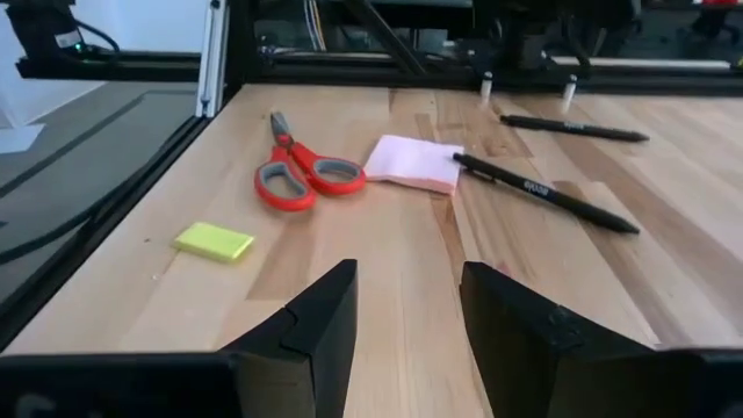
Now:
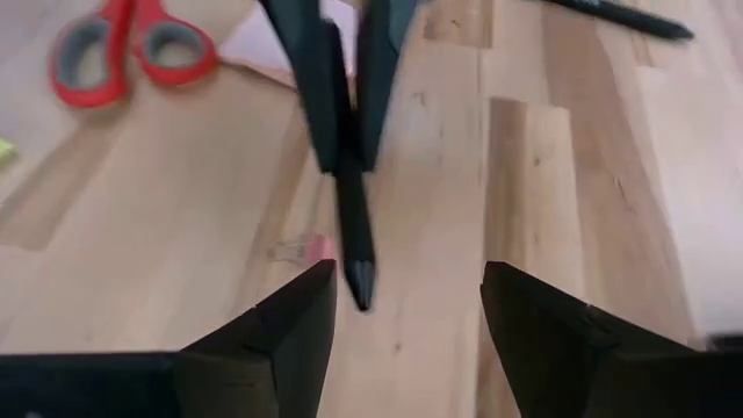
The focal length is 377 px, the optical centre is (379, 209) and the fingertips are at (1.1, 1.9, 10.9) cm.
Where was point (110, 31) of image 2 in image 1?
[287, 167]
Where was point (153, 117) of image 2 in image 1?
[335, 217]
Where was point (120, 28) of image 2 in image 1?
[291, 165]
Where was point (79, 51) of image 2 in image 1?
[266, 182]
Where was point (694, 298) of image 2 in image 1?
out of view
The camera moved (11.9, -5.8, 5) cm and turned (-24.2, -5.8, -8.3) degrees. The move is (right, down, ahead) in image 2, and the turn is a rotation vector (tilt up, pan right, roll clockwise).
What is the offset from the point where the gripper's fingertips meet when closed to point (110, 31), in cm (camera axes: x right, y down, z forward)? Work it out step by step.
Same point in image 1: (287, 167)
Lens distortion: small
With the camera's turn undone = (287, 167) rotated by (24.2, 5.8, 8.3) degrees = (336, -23)
Parallax in x = 336 - 110 = 226 px
Pixels from centre = 336 - 379 = -43 px
Depth = (focal length × move right - pixels from centre × move ahead) / parallax = (377 × 11.9 - (-43) × 5) / 226 = (4486.3 - (-215)) / 226 = 4701.3 / 226 = 20.8 cm
Right of the camera ≈ -15.0 cm
Down from the camera ≈ -9.9 cm
From the fingertips = (right, down, depth) - fingertips = (-15.0, -9.9, 20.8) - (1.1, 1.9, 10.9) = (-16.1, -11.8, 9.9) cm
If I closed now, would that point be between the fingertips? no
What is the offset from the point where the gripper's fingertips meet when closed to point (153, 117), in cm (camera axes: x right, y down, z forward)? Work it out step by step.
Same point in image 1: (335, 217)
Lens distortion: small
With the camera's turn undone = (335, 217) rotated by (24.2, 5.8, 8.3) degrees = (383, 46)
Parallax in x = 383 - 153 = 230 px
Pixels from centre = 383 - 379 = 4 px
Depth = (focal length × move right - pixels from centre × move ahead) / parallax = (377 × 11.9 - 4 × 5) / 230 = (4486.3 - 20) / 230 = 4466.3 / 230 = 19.4 cm
Right of the camera = (x - centre x) × depth / focal length = (153 - 379) × 19.4 / 377 = -11.6 cm
Down from the camera = (y - centre y) × depth / focal length = (117 - 209) × 19.4 / 377 = -4.7 cm
From the fingertips = (right, down, depth) - fingertips = (-11.6, -4.7, 19.4) - (1.1, 1.9, 10.9) = (-12.7, -6.6, 8.5) cm
If I closed now, would that point be between the fingertips? no
